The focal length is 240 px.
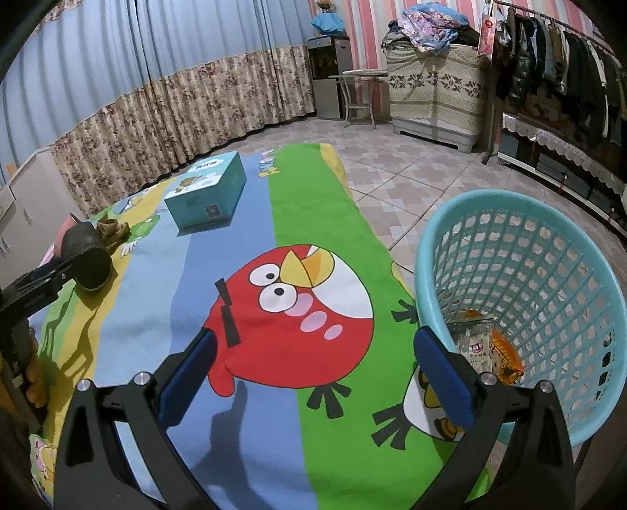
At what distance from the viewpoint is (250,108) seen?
85.18 inches

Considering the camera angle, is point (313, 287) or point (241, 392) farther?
point (313, 287)

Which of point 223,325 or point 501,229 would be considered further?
point 501,229

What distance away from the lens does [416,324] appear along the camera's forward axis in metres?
0.14

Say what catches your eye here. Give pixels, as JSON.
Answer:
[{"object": "light blue plastic basket", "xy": [549, 275]}]

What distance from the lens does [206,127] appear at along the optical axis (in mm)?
1968

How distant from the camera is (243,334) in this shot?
14.9cm

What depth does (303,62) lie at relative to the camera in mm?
2130

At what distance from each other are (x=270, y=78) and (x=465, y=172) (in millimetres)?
2164

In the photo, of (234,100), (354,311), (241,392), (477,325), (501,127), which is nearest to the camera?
(241,392)

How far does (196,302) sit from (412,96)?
2024mm

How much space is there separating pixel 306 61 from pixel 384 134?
56.43 inches

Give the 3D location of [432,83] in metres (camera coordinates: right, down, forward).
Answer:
(0.869, -1.283, 1.277)

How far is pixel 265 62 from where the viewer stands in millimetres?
1914

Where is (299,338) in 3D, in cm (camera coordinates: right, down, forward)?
(-0.9, 5.0, 14.4)

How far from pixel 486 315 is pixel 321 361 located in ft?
0.93

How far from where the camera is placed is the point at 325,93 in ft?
7.35

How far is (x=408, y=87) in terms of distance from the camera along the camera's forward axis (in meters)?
1.44
